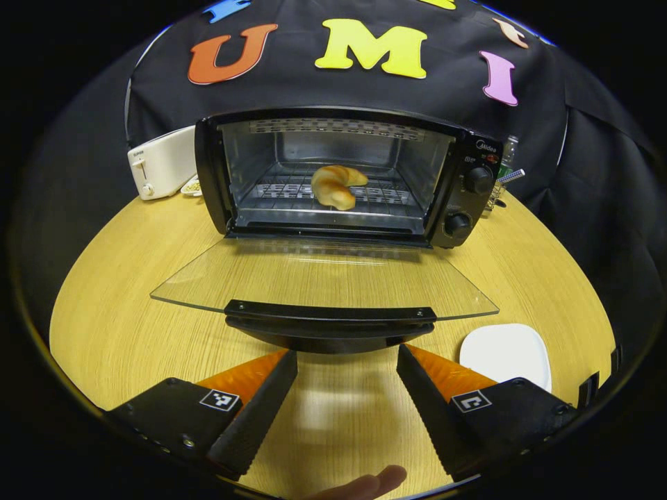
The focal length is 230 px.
Would you say the black door handle seen at (330, 320) or the electric oven seen at (451, 196) is farther from the camera?
Answer:
The electric oven.
the camera and the white plate seen at (504, 349) more than 6 cm apart? Reply YES or NO.
Answer:
YES.
Depth reading at the spot at (228, 193)?
Answer:
Around 23.6 cm.
For this photo, is the spot at (364, 398) or the spot at (425, 338) closer to the camera?
Answer:
The spot at (364, 398).
Estimate the camera's range to the spot at (226, 363).
Answer:
Around 15.7 cm.
